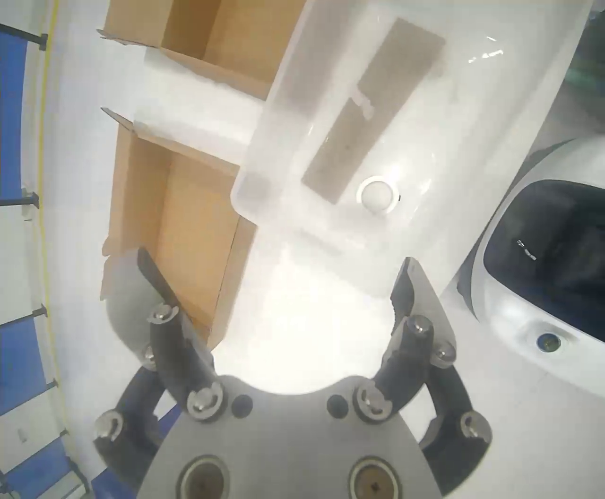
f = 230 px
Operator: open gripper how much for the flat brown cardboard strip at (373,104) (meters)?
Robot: approx. 0.056 meters
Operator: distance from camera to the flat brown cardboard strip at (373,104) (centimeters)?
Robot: approx. 26.3 centimeters
